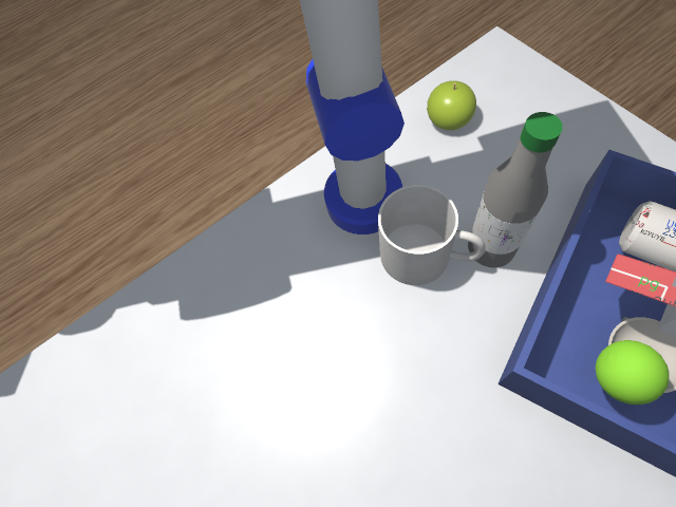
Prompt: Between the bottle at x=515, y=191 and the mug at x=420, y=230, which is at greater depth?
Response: The mug

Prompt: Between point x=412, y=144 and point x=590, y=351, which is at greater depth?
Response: Point x=412, y=144

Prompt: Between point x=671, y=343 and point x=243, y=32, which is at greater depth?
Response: Point x=243, y=32

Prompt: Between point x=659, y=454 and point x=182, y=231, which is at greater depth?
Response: Point x=182, y=231

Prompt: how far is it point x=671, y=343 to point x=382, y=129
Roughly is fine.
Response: 394 millimeters

